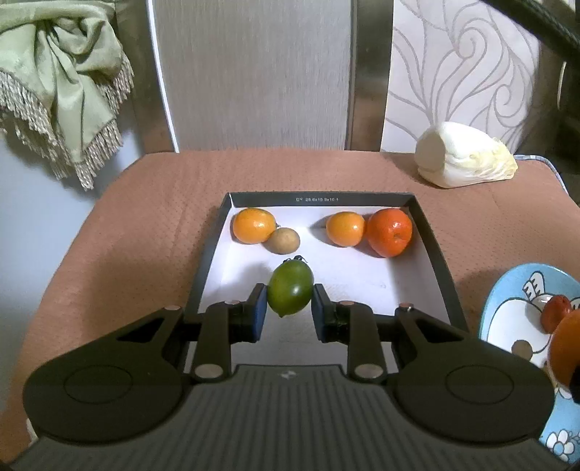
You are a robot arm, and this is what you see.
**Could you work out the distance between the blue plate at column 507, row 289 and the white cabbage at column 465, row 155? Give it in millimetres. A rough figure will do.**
168 millimetres

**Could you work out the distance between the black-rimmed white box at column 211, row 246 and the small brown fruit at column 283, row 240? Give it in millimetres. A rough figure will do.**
59 millimetres

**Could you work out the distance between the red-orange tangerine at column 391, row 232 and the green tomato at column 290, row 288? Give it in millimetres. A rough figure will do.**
105 millimetres

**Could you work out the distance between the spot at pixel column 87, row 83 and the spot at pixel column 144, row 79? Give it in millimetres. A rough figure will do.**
92 millimetres

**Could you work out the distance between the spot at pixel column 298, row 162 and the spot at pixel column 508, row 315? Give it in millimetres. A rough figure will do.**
301 millimetres

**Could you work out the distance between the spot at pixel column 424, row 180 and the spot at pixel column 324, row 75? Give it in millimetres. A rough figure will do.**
201 millimetres

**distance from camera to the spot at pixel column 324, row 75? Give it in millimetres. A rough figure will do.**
341 millimetres

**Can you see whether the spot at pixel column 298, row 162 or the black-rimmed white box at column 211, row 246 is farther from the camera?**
The spot at pixel column 298, row 162

